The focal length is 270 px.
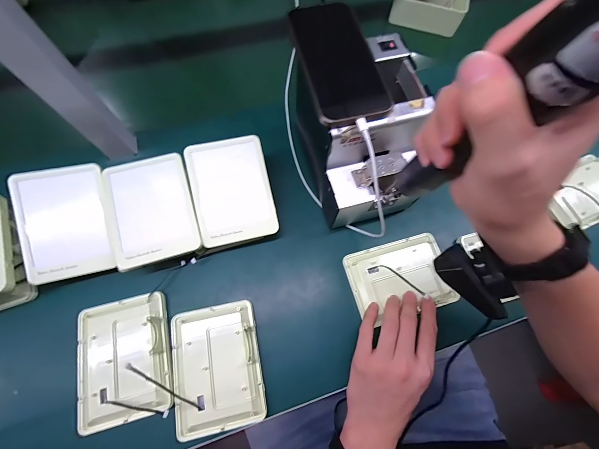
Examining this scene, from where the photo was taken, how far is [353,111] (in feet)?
1.237

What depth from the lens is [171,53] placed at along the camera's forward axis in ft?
1.795

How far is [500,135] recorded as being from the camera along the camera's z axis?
0.435 ft

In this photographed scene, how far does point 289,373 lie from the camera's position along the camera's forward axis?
323mm

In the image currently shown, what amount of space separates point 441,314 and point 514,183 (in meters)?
0.249

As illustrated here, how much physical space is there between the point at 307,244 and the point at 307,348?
0.135 m

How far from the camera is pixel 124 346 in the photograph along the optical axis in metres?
0.350

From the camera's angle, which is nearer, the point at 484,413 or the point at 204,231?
the point at 204,231

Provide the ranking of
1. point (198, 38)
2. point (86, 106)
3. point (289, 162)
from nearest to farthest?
point (86, 106), point (289, 162), point (198, 38)

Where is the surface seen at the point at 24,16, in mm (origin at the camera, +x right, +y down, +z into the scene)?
(-263, -199, 268)

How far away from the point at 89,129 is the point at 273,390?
1.330 feet

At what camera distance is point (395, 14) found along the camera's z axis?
1.809ft

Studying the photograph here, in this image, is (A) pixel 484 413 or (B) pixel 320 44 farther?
(A) pixel 484 413

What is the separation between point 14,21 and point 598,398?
0.656 meters

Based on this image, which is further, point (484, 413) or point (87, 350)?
point (484, 413)

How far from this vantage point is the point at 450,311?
33.7cm

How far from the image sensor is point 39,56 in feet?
0.910

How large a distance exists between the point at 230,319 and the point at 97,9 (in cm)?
73.7

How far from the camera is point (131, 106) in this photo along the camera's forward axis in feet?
1.520

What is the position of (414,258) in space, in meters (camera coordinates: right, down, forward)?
(0.157, 0.046, 0.362)

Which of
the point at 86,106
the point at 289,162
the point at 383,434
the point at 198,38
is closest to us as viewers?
the point at 383,434

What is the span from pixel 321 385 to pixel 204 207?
26.4 centimetres

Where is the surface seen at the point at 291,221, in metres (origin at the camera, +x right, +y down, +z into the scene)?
(-0.012, -0.004, 0.397)
